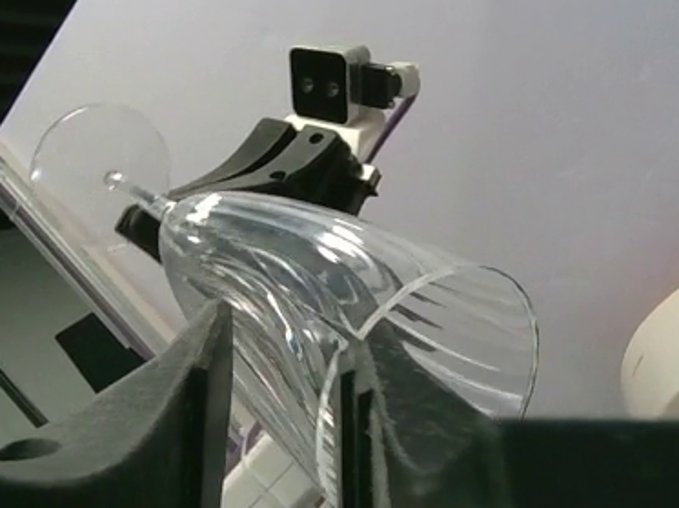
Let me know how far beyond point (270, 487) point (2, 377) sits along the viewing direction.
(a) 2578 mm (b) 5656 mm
(a)
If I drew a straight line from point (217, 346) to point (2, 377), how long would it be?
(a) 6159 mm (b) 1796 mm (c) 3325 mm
(c)
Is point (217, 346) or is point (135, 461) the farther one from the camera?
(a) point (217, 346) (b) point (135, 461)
(a)
